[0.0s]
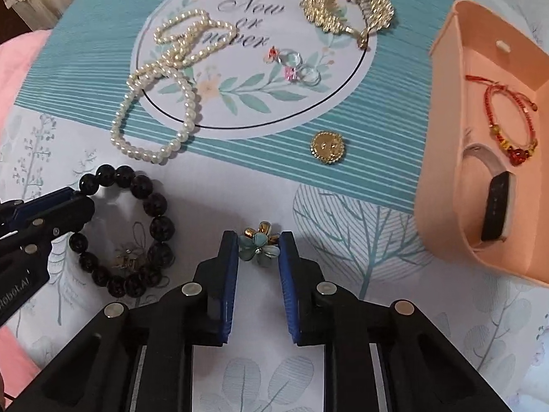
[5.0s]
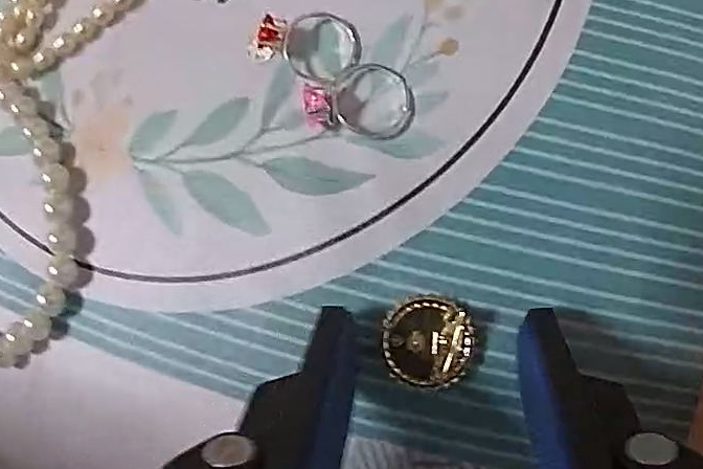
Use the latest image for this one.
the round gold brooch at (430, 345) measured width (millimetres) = 21
